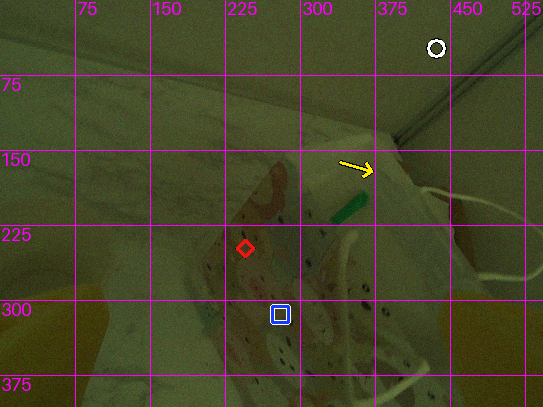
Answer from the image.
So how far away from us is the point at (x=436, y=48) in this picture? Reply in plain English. About 68.4 centimetres from the camera.
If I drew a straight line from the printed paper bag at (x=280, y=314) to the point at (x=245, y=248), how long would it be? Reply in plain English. Somewhere around 6.1 centimetres.
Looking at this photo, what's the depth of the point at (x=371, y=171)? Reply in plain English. It's about 29.4 centimetres away.
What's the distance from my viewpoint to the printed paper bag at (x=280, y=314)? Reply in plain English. Its depth is about 27.2 centimetres.
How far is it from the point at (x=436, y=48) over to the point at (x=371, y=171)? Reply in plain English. About 55.1 centimetres apart.
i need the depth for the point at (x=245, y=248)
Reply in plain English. Looks like 28.7 centimetres.
